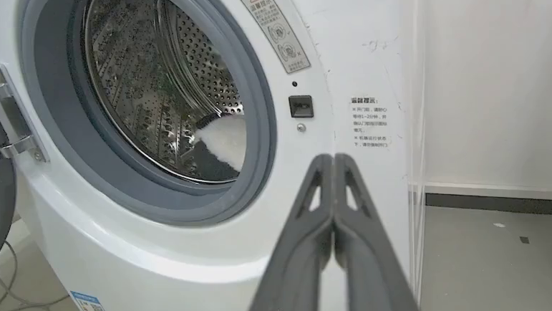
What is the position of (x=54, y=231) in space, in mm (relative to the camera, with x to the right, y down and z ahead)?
(-344, 118, 599)

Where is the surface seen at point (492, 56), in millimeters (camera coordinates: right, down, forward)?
(443, -204, 661)

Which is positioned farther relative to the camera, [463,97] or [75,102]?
[463,97]

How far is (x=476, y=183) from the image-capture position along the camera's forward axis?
0.813 meters

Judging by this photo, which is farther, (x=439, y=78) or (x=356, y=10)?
(x=439, y=78)

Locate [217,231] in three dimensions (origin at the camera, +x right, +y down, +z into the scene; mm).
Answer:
(-75, 97, 475)

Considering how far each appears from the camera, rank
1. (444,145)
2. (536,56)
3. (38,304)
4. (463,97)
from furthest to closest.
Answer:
(38,304) → (444,145) → (463,97) → (536,56)

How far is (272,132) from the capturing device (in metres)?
0.369

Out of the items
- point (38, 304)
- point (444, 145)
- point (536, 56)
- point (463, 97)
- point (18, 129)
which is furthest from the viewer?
point (38, 304)

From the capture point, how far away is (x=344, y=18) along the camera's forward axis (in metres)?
0.261

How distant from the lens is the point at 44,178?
22.26 inches

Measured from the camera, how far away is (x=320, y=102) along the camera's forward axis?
323 mm

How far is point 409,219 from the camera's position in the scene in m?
0.329

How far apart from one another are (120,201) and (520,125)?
77.8cm

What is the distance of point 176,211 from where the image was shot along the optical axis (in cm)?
48.9

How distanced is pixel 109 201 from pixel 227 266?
0.194 meters

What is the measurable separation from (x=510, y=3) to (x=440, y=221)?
0.518 m

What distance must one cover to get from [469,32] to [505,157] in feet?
1.000

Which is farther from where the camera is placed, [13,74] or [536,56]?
[536,56]

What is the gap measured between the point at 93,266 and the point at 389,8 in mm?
594

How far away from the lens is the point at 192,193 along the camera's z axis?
0.554m

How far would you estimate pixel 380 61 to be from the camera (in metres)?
0.264

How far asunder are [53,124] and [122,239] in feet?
0.627
